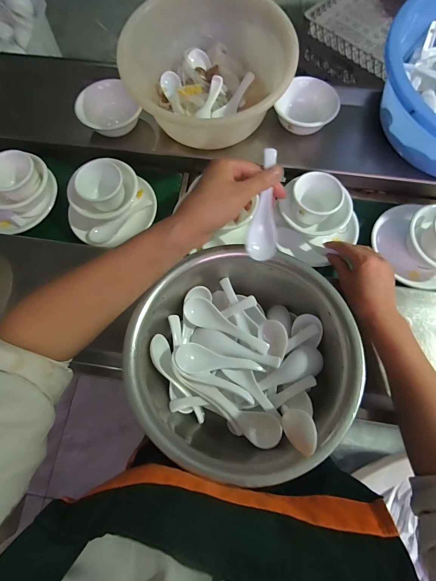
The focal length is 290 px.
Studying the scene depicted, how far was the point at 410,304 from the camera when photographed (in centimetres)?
42.4

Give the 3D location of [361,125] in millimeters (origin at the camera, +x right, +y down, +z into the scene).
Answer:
(278, -321, 564)

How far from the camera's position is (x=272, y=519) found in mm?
211

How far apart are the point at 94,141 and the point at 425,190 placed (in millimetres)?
608

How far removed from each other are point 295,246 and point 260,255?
0.554ft

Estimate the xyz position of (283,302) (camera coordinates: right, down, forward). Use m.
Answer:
(0.090, 0.016, 0.401)

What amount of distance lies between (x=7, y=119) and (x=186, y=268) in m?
0.658

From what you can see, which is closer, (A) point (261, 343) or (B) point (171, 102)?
(A) point (261, 343)

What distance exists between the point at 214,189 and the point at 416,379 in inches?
12.15

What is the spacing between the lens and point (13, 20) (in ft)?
4.380

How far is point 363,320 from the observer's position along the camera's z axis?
38.8 centimetres

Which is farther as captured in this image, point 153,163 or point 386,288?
point 153,163

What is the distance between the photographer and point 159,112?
0.452 m

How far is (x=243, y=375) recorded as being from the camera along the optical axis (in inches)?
14.34

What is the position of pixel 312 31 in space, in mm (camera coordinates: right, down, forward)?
(384, -1054, 1185)

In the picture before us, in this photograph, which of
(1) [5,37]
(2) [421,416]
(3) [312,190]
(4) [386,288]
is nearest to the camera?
(2) [421,416]

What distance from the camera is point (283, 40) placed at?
17.54 inches

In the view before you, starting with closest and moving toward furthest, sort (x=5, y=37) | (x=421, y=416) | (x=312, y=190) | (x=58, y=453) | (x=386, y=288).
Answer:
(x=421, y=416)
(x=386, y=288)
(x=312, y=190)
(x=58, y=453)
(x=5, y=37)

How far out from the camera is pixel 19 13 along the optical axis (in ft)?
4.447

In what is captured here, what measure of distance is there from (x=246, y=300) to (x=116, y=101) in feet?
1.434

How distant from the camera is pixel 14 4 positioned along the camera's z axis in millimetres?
1365

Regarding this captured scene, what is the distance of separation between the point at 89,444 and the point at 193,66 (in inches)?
54.82
